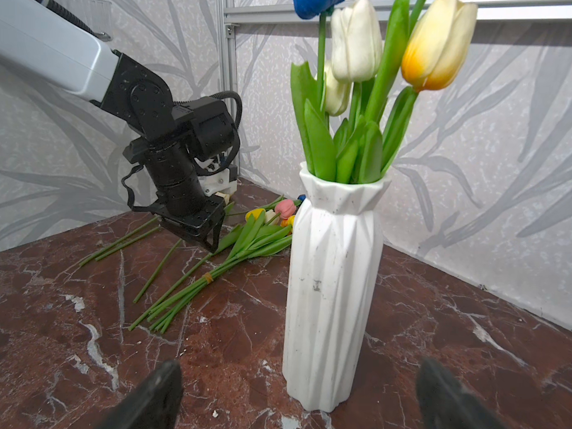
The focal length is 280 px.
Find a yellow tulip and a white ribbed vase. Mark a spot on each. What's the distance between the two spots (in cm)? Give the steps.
Yellow tulip: at (437, 49), depth ≈ 15.5 cm
White ribbed vase: at (337, 235), depth ≈ 22.1 cm
Difference across the image ≈ 11.2 cm
Depth difference = 22.1 - 15.5 = 6.6 cm
Straight-line distance = √(difference across the image² + depth difference²) = √(11.2² + 6.6²) = 13.0 cm
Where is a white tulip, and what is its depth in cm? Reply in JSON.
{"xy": [357, 42], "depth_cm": 17.6}
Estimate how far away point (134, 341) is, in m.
0.359
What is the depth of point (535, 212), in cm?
43.9
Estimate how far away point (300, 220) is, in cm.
24.0
